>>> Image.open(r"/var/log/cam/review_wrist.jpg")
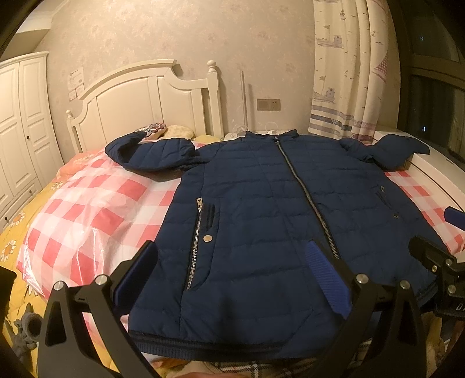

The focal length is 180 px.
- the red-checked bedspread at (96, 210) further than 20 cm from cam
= Yes.
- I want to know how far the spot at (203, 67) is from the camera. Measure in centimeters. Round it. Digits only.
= 105
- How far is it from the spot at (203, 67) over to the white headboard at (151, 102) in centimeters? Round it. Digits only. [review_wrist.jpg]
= 46
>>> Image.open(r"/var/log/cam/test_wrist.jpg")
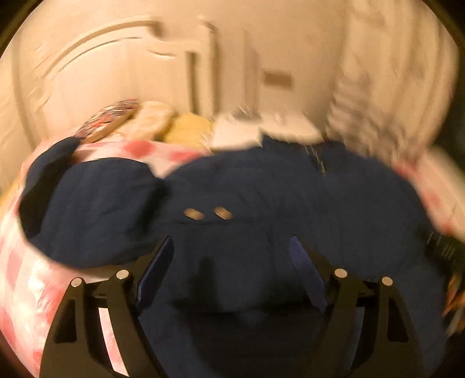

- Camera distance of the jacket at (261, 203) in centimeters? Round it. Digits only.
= 24
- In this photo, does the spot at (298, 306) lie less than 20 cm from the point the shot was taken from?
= Yes.
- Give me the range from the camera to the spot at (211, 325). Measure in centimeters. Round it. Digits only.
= 13
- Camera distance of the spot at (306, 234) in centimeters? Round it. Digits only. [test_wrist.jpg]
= 20
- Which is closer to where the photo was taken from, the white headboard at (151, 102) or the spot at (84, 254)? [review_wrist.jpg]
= spot at (84, 254)
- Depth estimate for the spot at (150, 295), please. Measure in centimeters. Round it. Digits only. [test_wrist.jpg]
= 7
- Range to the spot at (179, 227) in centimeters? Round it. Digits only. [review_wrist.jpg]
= 27
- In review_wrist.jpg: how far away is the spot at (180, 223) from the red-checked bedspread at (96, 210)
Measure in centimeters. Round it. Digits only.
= 19
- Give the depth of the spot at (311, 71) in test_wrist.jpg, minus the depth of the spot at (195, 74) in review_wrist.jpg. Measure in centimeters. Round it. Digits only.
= -31
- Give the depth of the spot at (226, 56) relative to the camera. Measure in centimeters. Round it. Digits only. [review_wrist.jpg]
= 100
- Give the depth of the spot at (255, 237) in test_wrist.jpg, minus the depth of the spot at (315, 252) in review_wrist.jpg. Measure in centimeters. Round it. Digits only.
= 10
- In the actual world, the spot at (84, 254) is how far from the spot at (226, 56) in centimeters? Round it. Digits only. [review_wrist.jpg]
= 134
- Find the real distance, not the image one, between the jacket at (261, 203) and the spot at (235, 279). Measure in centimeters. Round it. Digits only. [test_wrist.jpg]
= 11
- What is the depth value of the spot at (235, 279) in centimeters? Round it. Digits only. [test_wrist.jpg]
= 16
